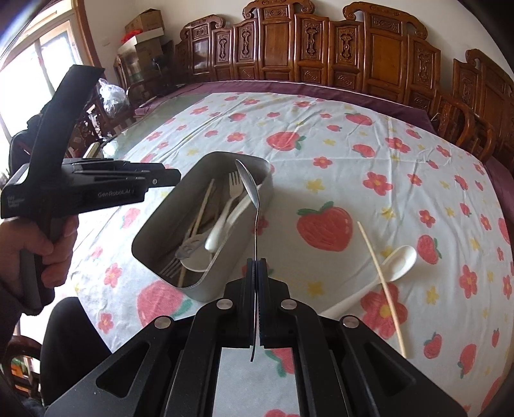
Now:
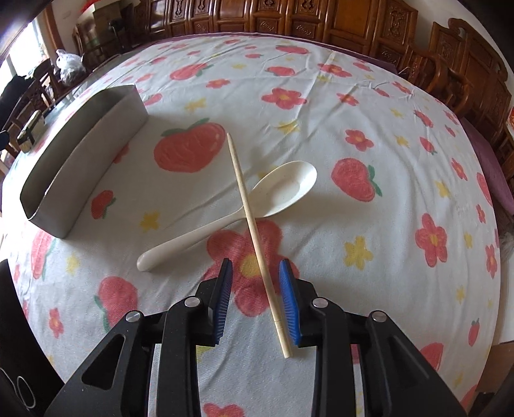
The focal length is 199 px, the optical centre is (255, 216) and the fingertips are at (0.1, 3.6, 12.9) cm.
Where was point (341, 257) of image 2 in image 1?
[425, 299]
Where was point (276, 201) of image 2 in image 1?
[394, 270]
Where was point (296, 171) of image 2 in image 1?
[404, 252]
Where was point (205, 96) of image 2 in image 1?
[319, 176]
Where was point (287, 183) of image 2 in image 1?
[399, 259]
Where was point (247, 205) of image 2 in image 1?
[382, 275]
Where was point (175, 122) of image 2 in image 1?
[303, 200]
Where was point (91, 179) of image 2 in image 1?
[238, 250]
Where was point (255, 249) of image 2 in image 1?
[388, 302]
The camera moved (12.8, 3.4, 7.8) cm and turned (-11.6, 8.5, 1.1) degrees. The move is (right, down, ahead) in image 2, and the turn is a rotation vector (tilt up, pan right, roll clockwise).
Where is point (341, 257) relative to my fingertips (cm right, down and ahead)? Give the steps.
In image 1: (425, 299)
Lens distortion: too large to triangulate
Estimated depth ≈ 13.7 cm
Right of the camera ≈ 6.5 cm
Down from the camera ≈ 3.1 cm
Offset = (right, down, depth) - fingertips = (6.5, 3.1, 13.7) - (0.1, 3.6, 12.9) = (6.4, -0.5, 0.8) cm
Between the fingers? no
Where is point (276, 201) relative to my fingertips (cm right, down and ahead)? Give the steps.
In image 1: (394, 270)
Lens distortion: too large to triangulate
Estimated depth ≈ 14.9 cm
Right of the camera = (x - centre x) * depth / focal length = (276 - 255) * 14.9 / 199 = 1.6 cm
Down from the camera = (y - centre y) * depth / focal length = (201 - 216) * 14.9 / 199 = -1.1 cm
Offset = (right, down, depth) - fingertips = (1.6, -1.1, 14.9) - (0.1, 3.6, 12.9) = (1.5, -4.7, 2.0) cm
Between the fingers? no
